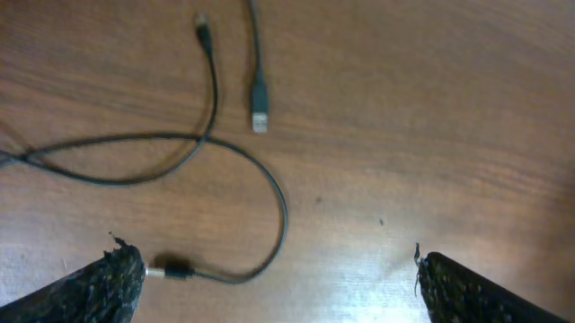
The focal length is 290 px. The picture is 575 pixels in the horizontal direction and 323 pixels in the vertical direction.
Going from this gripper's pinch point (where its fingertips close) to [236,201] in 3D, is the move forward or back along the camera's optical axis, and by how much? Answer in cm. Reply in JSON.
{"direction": "forward", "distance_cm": 14.8}

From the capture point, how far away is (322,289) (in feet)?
0.885

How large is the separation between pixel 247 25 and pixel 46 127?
16.6 cm

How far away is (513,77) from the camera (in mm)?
316

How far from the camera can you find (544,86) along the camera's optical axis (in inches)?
12.98

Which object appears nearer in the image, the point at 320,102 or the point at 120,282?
the point at 120,282

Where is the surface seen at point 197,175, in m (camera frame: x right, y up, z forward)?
(-0.073, -0.011, 0.233)

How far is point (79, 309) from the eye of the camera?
65 mm

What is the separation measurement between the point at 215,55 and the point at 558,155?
0.402 meters

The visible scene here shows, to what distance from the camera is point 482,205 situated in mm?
315

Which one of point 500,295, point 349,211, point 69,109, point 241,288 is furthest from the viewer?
point 349,211

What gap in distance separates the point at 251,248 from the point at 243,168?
70 millimetres

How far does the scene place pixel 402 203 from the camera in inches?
11.29

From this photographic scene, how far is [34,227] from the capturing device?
0.205 meters

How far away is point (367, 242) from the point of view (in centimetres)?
27.9

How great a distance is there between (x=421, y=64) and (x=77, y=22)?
0.291m

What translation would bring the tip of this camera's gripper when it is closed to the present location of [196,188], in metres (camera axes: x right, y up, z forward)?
(-0.073, 0.012, 0.138)

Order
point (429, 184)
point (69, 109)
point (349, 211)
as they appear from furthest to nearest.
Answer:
point (429, 184) > point (349, 211) > point (69, 109)

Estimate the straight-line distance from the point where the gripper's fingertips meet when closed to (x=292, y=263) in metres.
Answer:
0.174

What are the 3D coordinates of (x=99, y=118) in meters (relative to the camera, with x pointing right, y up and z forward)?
(-0.138, 0.032, 0.212)

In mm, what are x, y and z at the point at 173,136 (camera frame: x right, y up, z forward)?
(-89, 20, 227)

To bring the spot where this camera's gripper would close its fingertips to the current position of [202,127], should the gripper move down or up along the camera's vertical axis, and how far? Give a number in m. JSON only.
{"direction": "up", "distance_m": 0.061}

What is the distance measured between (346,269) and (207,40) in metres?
0.234

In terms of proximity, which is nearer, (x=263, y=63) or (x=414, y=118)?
(x=263, y=63)

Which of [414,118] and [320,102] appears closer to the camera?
[320,102]

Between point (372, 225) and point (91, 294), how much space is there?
248mm

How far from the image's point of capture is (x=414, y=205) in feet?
0.955
